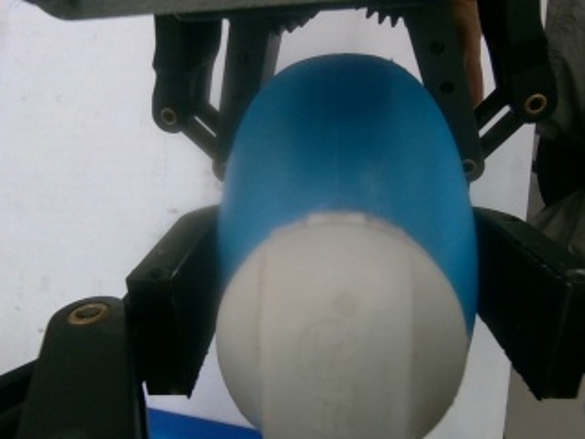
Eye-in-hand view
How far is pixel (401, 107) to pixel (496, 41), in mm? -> approx 24 millimetres
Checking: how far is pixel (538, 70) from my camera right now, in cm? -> Roughly 7.5 centimetres.
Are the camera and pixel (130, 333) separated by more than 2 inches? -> Yes.
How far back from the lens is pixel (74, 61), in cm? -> 37.5 centimetres.
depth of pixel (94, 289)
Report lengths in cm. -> The camera is 36.8 centimetres from pixel (94, 289).
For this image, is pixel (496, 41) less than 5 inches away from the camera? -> Yes.
